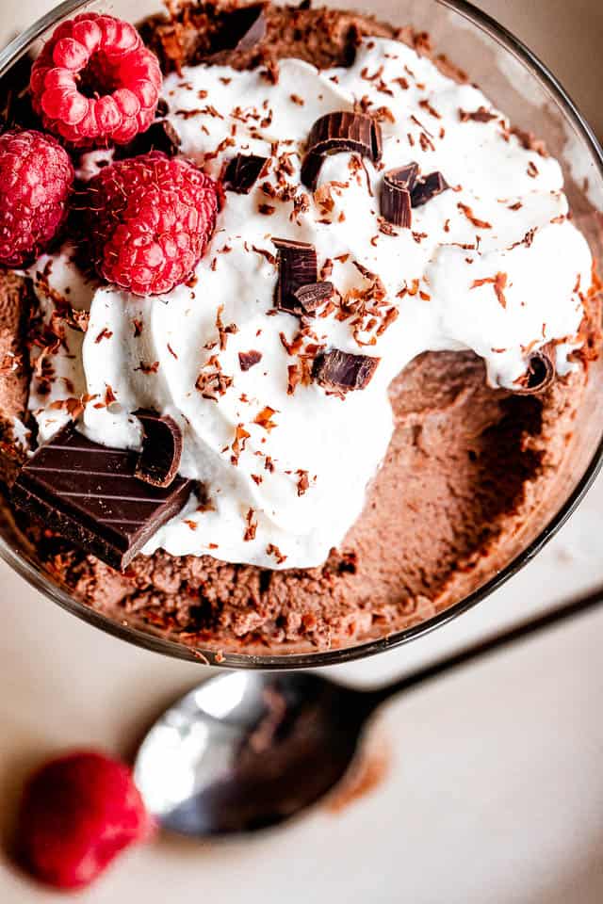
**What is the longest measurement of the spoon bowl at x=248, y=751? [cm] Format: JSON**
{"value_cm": 4.9}

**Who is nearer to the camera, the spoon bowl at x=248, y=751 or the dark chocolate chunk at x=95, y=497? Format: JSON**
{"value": "dark chocolate chunk"}

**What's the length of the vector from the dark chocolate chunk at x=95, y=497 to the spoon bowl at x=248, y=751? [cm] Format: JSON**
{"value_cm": 9.3}

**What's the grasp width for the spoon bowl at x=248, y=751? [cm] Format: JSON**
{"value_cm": 3.2}

